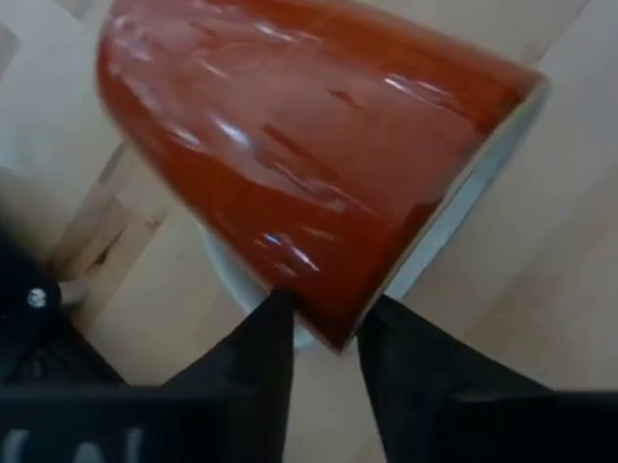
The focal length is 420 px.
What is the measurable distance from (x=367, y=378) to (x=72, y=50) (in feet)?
0.760

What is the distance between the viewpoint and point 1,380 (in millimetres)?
200

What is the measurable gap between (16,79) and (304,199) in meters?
0.229

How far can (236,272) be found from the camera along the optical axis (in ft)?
0.650

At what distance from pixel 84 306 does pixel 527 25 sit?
0.814 ft

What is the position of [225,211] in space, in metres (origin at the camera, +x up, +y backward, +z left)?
(0.005, -0.104, 0.021)

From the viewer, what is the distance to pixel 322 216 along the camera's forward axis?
0.304ft

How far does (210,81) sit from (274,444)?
8.3 cm

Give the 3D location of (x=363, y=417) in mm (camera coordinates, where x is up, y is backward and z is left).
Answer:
(-83, -186, -24)

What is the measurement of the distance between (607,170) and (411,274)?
3.33 inches

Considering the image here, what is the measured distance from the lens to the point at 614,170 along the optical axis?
0.540 feet

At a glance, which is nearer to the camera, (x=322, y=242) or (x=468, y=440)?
(x=468, y=440)

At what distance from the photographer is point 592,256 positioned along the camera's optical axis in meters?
0.166

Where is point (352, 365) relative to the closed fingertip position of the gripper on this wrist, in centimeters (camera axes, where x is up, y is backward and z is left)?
(-4.0, -7.7, -1.4)

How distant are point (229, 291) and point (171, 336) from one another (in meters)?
0.040

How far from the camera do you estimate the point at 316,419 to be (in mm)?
190

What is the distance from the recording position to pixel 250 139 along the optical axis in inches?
3.87

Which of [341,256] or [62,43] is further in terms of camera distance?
[62,43]

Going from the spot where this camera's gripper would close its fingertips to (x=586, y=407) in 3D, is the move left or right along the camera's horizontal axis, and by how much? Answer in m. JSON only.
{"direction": "right", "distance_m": 0.018}

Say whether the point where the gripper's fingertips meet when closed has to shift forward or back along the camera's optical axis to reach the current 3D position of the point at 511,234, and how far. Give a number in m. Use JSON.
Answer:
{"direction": "forward", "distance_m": 0.063}

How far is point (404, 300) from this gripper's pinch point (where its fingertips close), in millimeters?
82

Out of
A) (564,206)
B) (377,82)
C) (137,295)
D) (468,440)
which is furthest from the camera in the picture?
(137,295)

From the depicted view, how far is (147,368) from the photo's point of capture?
210mm

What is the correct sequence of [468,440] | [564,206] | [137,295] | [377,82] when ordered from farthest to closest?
[137,295]
[564,206]
[377,82]
[468,440]

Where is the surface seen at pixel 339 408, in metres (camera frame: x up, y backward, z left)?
(-0.080, -0.188, -0.013)

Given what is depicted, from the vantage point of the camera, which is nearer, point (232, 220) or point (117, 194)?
point (232, 220)

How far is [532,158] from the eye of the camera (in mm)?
171
